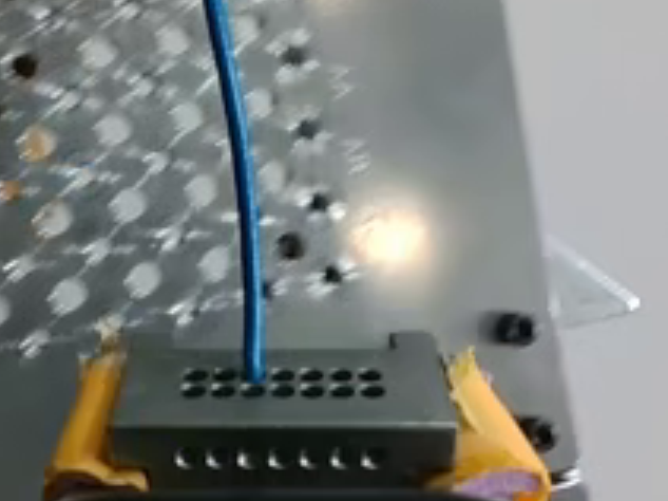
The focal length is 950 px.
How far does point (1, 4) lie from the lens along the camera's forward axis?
0.779ft

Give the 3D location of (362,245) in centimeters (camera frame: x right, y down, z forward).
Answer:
(0.8, -0.1, 26.2)

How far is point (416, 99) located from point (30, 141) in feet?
0.342

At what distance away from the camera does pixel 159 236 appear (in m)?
0.248

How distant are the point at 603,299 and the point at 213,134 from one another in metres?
0.132

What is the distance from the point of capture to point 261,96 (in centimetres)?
25.4

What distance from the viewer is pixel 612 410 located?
11.87 inches

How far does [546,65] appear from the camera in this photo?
0.961 feet

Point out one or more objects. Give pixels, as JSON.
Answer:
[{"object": "dark connector", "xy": [286, 413]}, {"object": "blue cable", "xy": [239, 137]}]

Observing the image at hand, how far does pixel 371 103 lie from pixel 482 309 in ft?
0.215

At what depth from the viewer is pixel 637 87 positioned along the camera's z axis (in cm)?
30.1

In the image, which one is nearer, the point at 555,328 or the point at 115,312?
the point at 115,312

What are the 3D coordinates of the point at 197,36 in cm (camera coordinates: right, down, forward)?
(-3.6, -5.6, 24.9)

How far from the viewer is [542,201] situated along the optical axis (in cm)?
29.4

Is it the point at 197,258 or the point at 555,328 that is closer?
the point at 197,258

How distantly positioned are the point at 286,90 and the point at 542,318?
0.097 metres

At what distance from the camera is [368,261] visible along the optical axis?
26.3 cm

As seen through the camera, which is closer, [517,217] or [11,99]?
[11,99]
